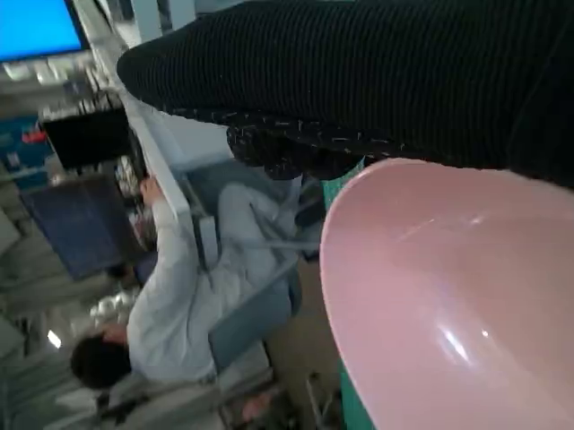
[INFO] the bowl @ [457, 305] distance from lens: 0.183 metres
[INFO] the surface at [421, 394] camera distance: 0.181 metres
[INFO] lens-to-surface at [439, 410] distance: 0.175 metres
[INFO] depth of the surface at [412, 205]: 0.155 metres
